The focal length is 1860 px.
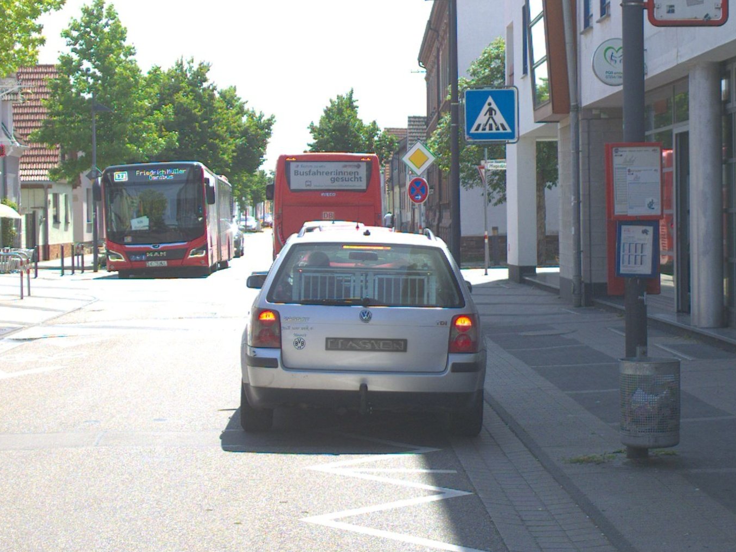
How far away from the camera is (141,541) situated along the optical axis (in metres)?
8.72

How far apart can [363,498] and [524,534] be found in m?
1.30

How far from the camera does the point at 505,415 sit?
14.7 metres

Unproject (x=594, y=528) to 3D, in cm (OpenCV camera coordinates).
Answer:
(113, 126, 933)

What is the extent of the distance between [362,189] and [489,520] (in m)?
33.8

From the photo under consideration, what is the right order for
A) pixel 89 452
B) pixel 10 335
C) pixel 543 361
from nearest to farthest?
1. pixel 89 452
2. pixel 543 361
3. pixel 10 335

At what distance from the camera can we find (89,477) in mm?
10754

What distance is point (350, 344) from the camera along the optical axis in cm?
1227

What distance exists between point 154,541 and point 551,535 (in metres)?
2.00

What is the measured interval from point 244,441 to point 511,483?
2.57 m

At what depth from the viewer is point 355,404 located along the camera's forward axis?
12237mm

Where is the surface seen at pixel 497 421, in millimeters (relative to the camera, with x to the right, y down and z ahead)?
(933, 1045, 13469)

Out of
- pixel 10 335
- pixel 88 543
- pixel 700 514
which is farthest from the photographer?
pixel 10 335

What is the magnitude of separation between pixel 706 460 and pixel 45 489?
159 inches

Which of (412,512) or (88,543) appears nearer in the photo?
(88,543)

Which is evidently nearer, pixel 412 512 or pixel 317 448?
pixel 412 512

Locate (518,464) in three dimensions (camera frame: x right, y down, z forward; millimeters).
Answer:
(965, 1198, 11923)

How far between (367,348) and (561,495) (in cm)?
228

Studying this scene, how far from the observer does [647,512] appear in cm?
967

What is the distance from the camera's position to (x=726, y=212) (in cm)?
2109

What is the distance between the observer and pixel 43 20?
26886 mm

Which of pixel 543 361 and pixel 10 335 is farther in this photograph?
pixel 10 335

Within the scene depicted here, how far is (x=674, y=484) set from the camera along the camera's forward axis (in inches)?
417
